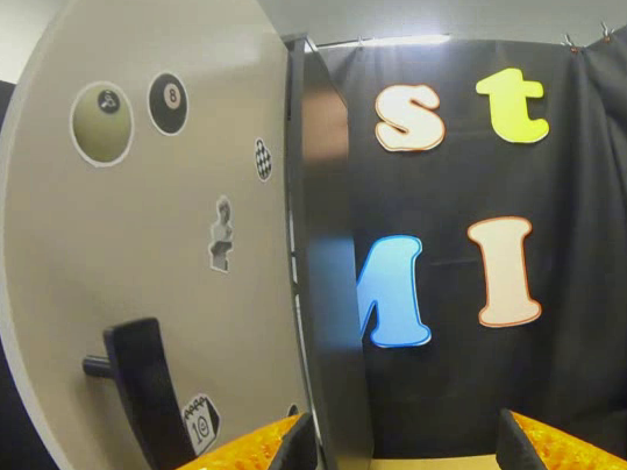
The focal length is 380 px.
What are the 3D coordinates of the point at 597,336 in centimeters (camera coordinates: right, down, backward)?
(63.7, 26.0, -63.5)

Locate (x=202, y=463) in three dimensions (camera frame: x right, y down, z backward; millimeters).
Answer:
(-43, 83, -100)

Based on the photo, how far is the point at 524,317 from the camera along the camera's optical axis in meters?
0.757

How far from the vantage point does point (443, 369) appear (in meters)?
0.791

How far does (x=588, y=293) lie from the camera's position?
67.7cm

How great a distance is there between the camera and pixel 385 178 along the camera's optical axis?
90.6 centimetres

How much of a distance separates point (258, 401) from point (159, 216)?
0.617 feet

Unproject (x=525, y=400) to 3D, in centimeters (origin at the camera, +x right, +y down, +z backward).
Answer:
(50.1, 46.5, -71.7)

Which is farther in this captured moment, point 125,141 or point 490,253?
point 490,253

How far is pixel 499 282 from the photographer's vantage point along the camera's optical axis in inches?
31.08

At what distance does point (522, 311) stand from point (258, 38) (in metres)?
0.824

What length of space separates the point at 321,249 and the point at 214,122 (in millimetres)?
251

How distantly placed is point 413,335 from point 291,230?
558mm

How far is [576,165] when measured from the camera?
755 millimetres

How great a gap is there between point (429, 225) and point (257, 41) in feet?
2.151

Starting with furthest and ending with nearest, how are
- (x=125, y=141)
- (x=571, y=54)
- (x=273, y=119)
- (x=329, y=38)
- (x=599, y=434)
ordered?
(x=329, y=38) → (x=571, y=54) → (x=599, y=434) → (x=273, y=119) → (x=125, y=141)

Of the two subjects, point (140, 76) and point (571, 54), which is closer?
point (140, 76)

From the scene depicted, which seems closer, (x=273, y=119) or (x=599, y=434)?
(x=273, y=119)

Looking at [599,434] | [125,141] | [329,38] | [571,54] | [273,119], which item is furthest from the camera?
[329,38]

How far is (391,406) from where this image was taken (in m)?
0.807

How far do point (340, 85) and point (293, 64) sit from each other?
60.7 centimetres

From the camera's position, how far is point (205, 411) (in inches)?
8.10

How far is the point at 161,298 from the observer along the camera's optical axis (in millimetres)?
194
